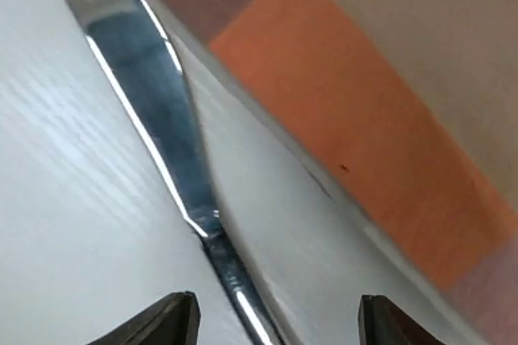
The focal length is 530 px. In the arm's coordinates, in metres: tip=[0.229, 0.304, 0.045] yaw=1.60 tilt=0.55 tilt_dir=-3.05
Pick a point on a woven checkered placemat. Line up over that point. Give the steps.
Woven checkered placemat: pixel (433, 96)
Going straight down, the gripper lands at: (284, 262)
Offset right in the picture ~ 0.045 m
Offset up in the picture ~ 0.056 m
Picture right, in the arm's axes = (cos(yaw), sin(yaw)) = (cos(1.60), sin(1.60)) = (-0.029, 1.000)
Picture up, in the arm's axes = (-sin(yaw), cos(yaw)) = (-1.000, -0.029)
Move = offset right * picture right + offset up * picture up = 0.045 * (-0.029, 1.000) + 0.056 * (-1.000, -0.029) = (-0.057, 0.043) m
Target = tip + move = (0.229, 0.304) + (-0.057, 0.043) = (0.172, 0.347) m
Length of the move = sqrt((-0.057)**2 + 0.043**2) = 0.071 m
Already lined up (within 0.02 m)? 0.071 >= 0.02, so no
